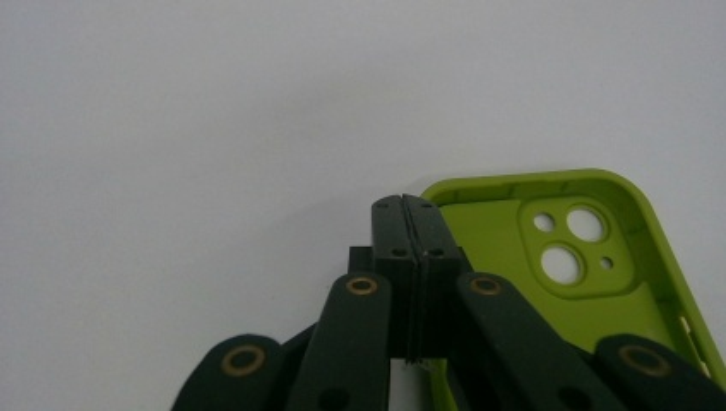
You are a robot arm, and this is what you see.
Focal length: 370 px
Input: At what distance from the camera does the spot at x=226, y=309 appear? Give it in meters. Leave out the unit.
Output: 0.113
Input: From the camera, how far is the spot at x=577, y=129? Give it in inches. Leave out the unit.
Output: 5.6
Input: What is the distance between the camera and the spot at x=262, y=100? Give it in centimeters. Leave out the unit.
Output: 14.8
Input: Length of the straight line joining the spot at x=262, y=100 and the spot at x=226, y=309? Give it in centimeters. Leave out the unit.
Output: 8.2
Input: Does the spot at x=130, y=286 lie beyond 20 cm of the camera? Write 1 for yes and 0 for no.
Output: 0
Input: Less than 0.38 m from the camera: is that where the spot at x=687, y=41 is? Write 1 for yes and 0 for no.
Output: 1
